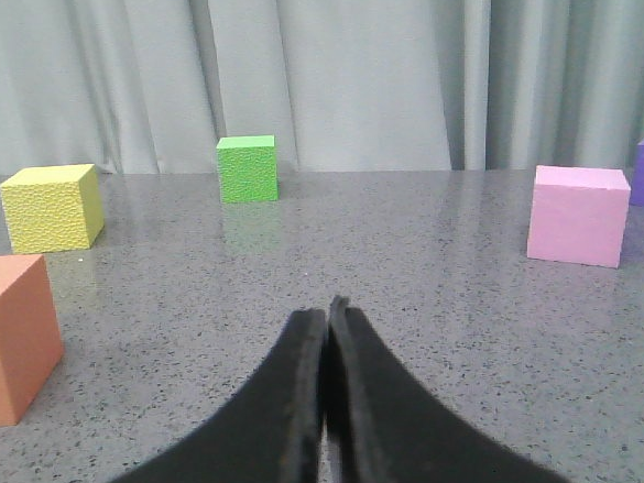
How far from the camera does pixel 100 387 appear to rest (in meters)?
0.283

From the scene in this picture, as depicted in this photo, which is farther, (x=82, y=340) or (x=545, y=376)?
(x=82, y=340)

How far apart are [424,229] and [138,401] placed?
0.969ft

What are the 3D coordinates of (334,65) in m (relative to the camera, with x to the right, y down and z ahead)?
(0.015, -0.219, 0.664)

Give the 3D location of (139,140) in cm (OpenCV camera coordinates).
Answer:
(-24.0, -13.3, 70.8)

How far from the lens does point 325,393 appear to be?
11.2 centimetres

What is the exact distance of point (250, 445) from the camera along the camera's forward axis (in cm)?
6.8

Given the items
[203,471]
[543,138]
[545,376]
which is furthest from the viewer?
[543,138]

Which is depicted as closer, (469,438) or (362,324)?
(469,438)

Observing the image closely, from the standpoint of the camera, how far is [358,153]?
694 mm

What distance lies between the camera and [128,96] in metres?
0.688

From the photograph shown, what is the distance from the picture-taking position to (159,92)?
66.9cm

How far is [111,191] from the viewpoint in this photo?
642 millimetres

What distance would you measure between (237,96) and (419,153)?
9.46 inches

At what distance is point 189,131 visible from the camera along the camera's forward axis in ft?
2.261

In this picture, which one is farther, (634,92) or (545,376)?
(634,92)

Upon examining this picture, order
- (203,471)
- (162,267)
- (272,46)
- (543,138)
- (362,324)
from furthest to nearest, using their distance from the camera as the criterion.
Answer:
(543,138), (272,46), (162,267), (362,324), (203,471)

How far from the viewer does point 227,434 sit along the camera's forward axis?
7.1 cm

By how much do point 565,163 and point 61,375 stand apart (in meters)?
0.648

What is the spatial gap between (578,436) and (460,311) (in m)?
0.114

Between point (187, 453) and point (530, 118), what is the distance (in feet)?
2.261

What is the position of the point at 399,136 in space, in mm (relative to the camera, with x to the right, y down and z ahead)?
(98, -133, 680)

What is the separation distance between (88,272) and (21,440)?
192mm
